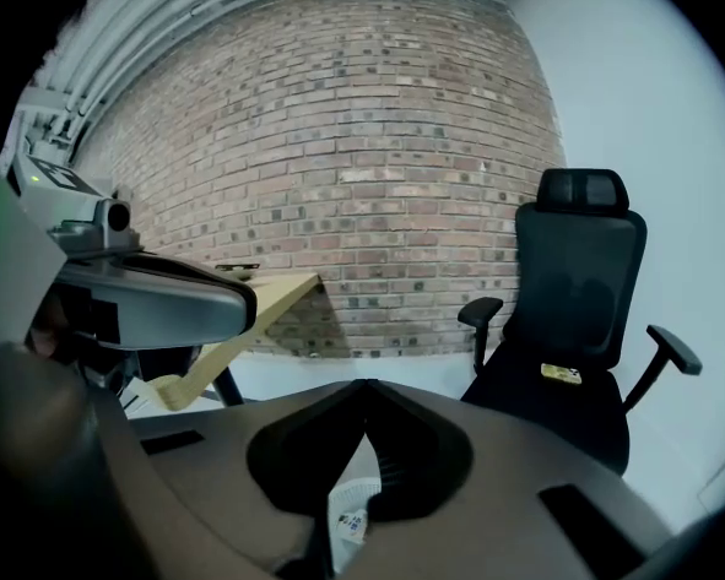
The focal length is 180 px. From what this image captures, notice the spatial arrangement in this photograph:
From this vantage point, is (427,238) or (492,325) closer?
(427,238)

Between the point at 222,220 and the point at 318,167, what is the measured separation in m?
0.462

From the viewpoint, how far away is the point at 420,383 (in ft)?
2.600

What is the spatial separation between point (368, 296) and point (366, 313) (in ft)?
0.242

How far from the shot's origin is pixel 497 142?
521 millimetres

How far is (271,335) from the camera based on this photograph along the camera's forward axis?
2.603ft

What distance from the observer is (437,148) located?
0.554 metres

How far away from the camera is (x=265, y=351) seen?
2.695 feet

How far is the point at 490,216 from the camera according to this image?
2.003 ft

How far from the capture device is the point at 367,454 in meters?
0.661

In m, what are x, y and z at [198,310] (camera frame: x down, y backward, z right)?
(0.009, -0.063, -0.069)

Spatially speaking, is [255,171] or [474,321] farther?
[255,171]

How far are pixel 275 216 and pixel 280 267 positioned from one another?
7.95 inches

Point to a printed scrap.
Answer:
[347,526]

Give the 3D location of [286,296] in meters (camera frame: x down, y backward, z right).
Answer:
(0.015, -0.422, -0.180)

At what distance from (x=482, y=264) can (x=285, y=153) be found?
88.5 centimetres

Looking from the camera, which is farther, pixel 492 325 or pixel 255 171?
pixel 492 325

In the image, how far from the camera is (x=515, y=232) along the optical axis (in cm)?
61.4
